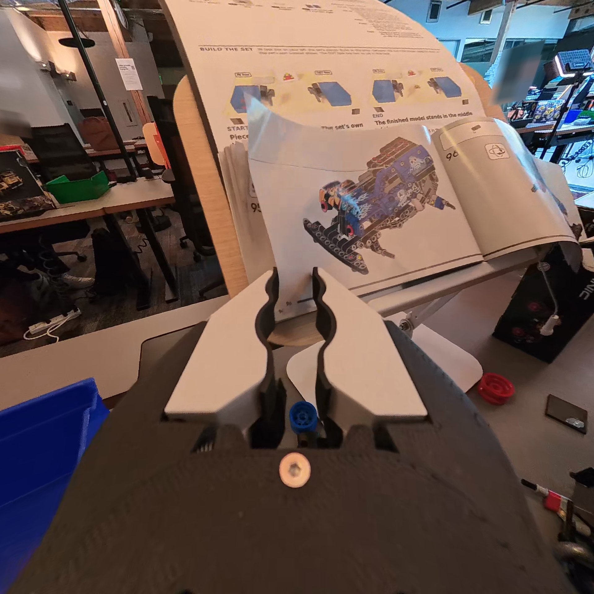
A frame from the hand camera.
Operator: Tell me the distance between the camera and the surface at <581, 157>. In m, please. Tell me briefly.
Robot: Roughly 3.57 m from the viewpoint.
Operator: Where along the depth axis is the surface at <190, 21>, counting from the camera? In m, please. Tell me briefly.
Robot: Estimated at 0.21 m.
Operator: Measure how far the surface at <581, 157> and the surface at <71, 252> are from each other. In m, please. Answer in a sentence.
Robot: I'd say 6.51 m.
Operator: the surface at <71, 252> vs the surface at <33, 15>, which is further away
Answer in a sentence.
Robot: The surface at <33, 15> is farther.
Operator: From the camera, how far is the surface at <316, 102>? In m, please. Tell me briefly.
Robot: Roughly 0.21 m.
